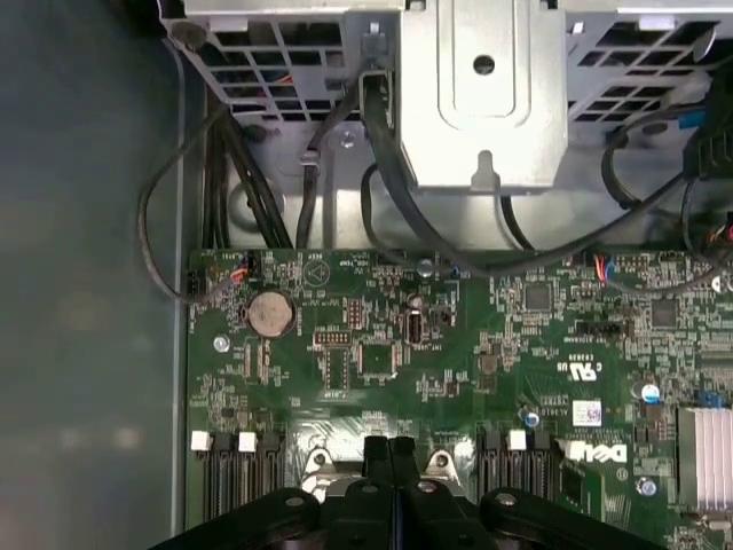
Which of the point at (42,474) or the point at (544,461) is the shorter distance from the camera?
point at (42,474)
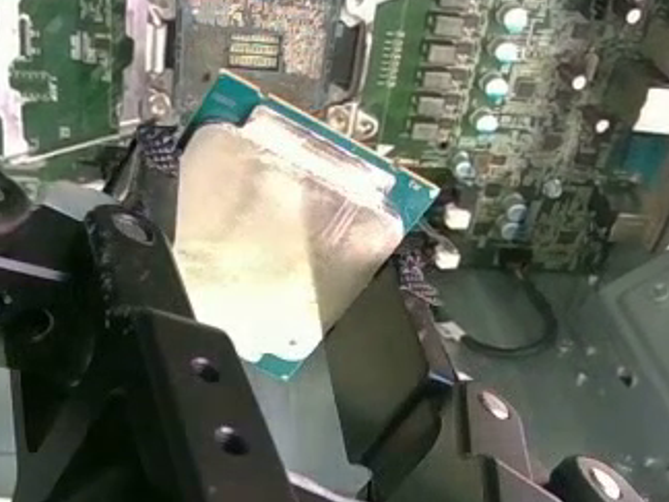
Which of the point at (525,265) or the point at (160,391) is the shorter distance from the camera?
point at (160,391)
